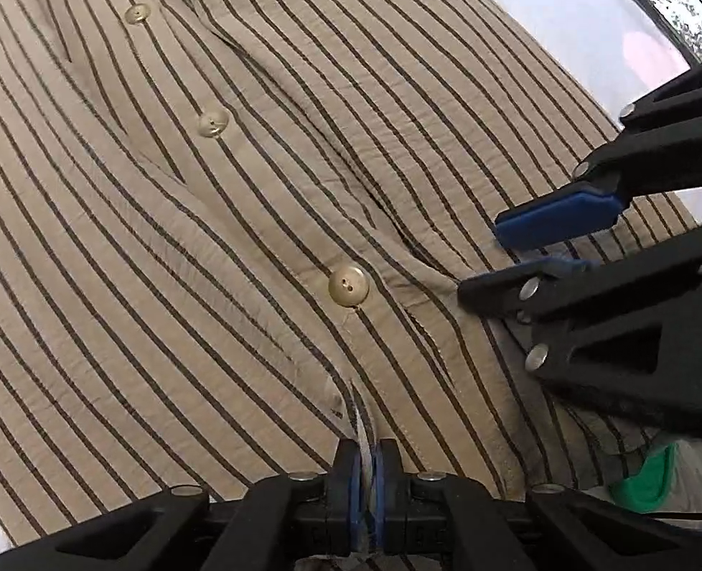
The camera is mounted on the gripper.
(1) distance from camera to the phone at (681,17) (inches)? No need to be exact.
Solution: roughly 12 inches
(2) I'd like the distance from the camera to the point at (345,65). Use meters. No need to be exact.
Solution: roughly 0.25 meters
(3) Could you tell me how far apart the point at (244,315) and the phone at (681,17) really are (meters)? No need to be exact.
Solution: roughly 0.37 meters
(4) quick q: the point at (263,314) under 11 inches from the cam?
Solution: yes
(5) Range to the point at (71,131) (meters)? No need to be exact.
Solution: roughly 0.23 meters
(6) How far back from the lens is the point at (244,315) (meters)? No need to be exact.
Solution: roughly 0.20 meters
